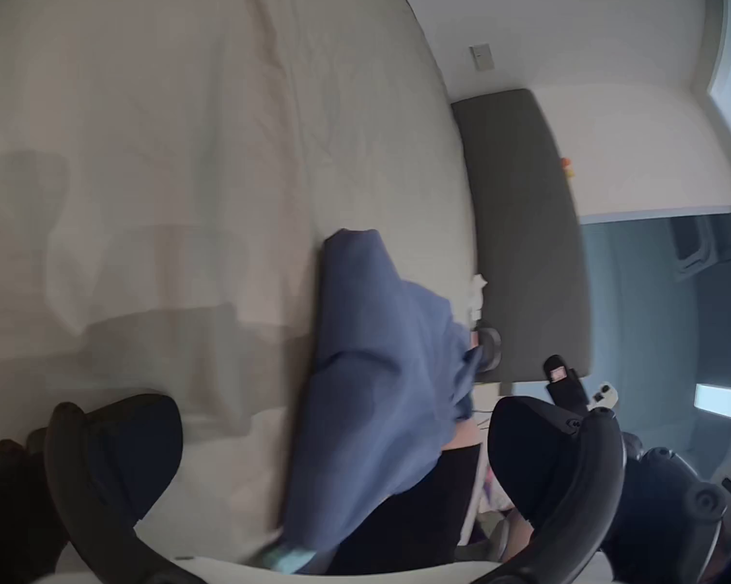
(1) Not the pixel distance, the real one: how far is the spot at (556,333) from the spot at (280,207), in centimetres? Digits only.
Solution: 112
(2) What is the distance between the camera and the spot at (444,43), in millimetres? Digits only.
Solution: 937
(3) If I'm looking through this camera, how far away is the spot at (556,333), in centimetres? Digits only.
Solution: 91
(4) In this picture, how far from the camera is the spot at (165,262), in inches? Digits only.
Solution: 3
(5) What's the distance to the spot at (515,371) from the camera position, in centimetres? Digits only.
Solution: 96
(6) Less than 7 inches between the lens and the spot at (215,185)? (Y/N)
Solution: Y
